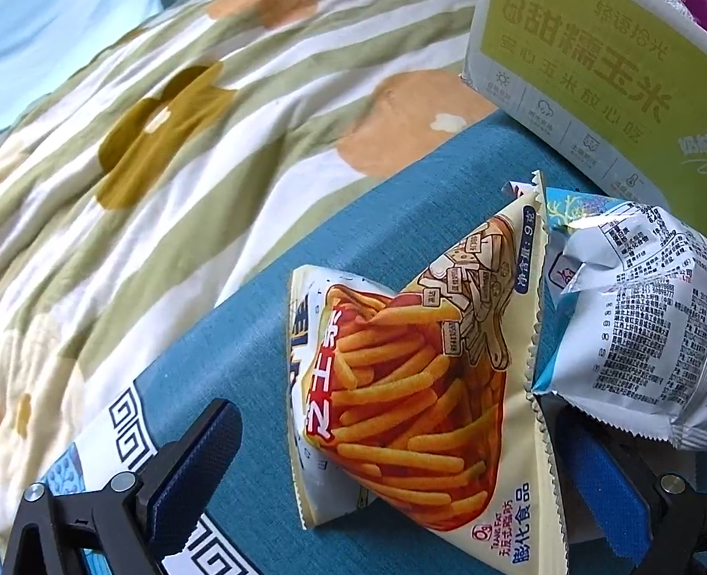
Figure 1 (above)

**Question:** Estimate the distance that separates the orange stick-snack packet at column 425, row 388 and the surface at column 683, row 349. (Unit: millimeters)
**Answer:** 75 mm

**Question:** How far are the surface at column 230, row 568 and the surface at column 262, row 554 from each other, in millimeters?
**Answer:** 19 mm

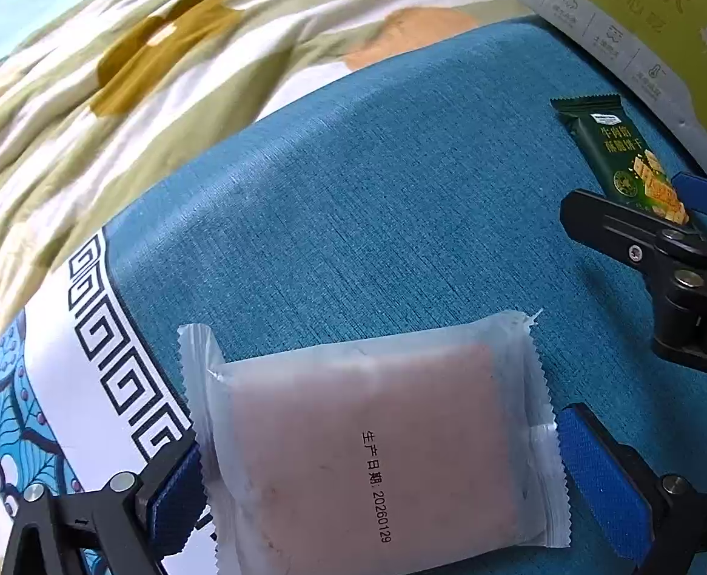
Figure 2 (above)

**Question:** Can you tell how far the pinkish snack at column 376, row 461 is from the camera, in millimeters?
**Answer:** 87 mm

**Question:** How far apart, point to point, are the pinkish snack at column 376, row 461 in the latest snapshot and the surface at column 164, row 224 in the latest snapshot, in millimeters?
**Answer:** 113 mm

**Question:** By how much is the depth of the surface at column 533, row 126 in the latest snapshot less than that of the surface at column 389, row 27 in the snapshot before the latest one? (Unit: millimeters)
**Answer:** 388 mm

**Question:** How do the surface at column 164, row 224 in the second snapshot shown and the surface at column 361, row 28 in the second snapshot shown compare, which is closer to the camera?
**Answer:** The surface at column 164, row 224 in the second snapshot shown

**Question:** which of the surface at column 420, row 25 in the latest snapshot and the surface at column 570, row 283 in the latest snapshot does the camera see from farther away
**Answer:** The surface at column 420, row 25 in the latest snapshot

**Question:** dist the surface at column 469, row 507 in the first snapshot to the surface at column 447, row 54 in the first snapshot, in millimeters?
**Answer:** 612 mm

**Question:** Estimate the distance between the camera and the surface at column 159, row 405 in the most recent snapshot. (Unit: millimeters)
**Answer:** 109 mm

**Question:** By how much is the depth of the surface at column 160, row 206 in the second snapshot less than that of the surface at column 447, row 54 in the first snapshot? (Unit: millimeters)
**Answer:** 361 mm

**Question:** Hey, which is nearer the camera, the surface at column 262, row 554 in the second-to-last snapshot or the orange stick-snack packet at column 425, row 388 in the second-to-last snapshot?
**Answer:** The orange stick-snack packet at column 425, row 388 in the second-to-last snapshot

